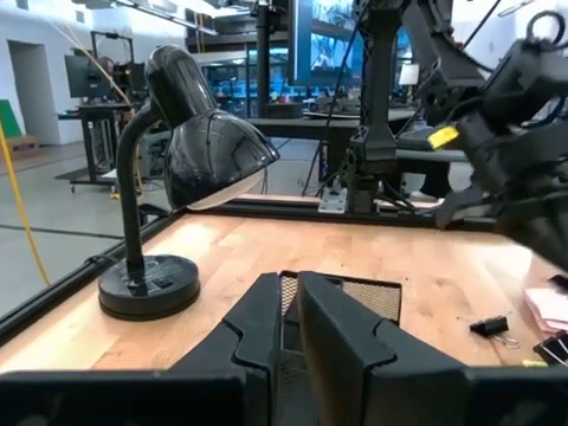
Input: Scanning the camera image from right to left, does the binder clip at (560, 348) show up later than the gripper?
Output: No.
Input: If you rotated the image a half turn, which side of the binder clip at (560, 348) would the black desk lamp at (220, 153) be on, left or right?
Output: Right.
